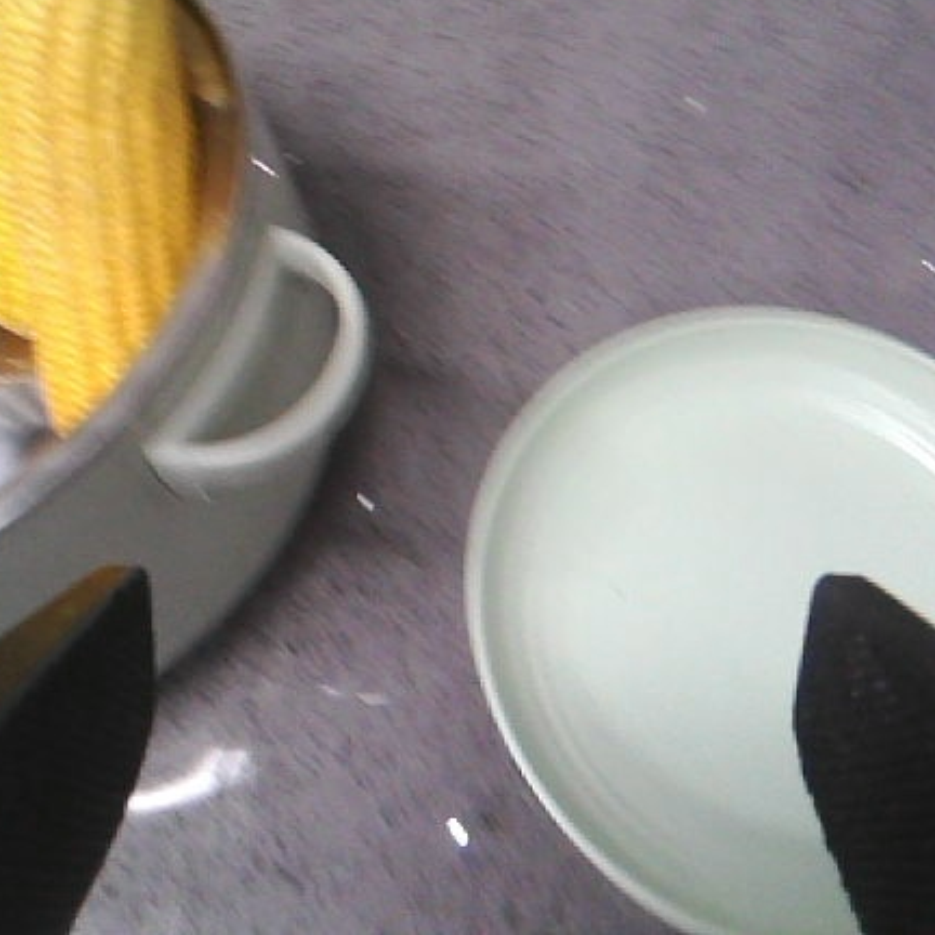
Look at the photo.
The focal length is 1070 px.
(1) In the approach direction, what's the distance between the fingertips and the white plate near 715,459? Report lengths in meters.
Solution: 0.230 m.
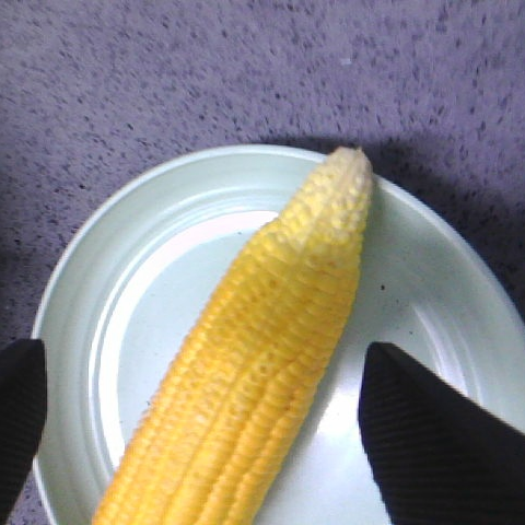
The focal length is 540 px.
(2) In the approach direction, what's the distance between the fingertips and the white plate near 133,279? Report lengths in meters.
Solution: 0.113 m.
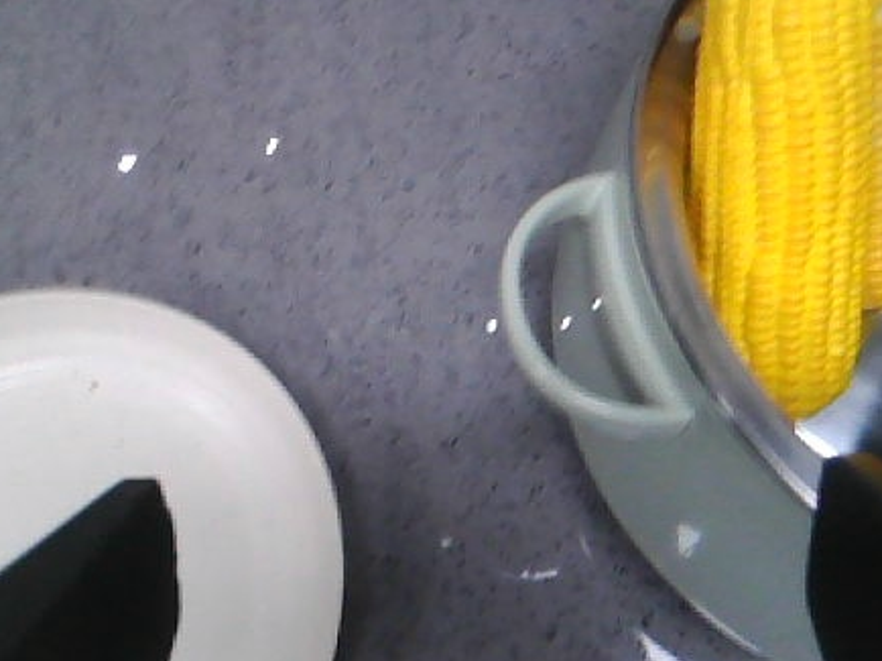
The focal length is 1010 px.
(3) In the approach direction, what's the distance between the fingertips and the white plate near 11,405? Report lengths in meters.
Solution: 0.208 m.
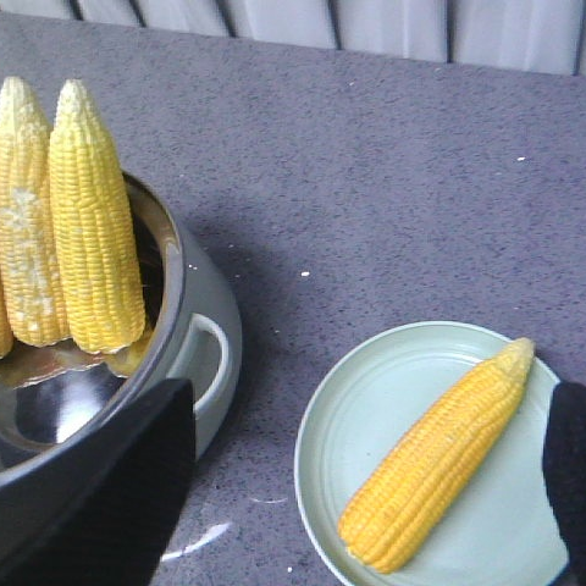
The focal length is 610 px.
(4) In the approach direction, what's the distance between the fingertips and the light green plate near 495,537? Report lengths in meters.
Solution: 0.200 m.
